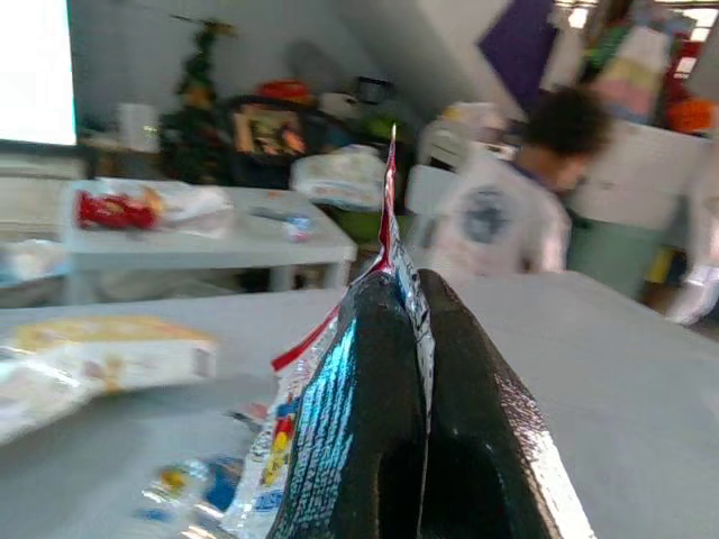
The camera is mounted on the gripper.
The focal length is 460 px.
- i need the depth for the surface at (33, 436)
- 0.236 meters.
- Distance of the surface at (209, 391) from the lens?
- 0.283 meters.
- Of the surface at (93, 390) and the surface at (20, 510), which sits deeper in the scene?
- The surface at (93, 390).
